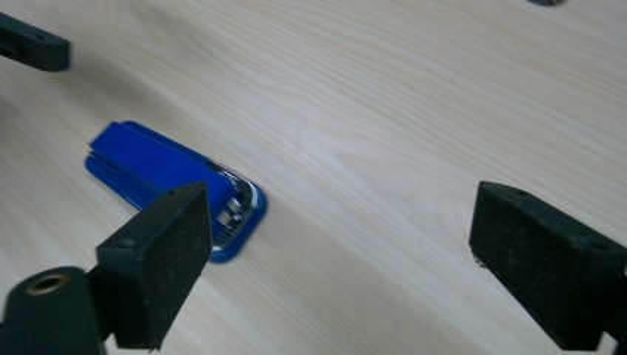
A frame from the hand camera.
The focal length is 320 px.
Q1. Looking at this photo, what's the depth of the spot at pixel <255, 188>, in centimetres? Digits only.
A1. 21.5

Q2. Camera-to-spot at pixel <119, 24> range, in centimetres? Digits only.
A2. 30.8

Q3. I wonder if the stapler at <169, 164> is further away from the camera than the spot at pixel <609, 281>.
A3. Yes.

Q4. 20 cm — is the spot at pixel <391, 119> closer than that to the camera?
A4. No.

Q5. Measure how far the stapler at <169, 164> and the spot at pixel <476, 323> are from each other. Use centimetres. Digits only.
A5. 20.7

Q6. How far away from the viewer does the spot at pixel <476, 323> sit, in centimetres? Digits only.
A6. 18.8

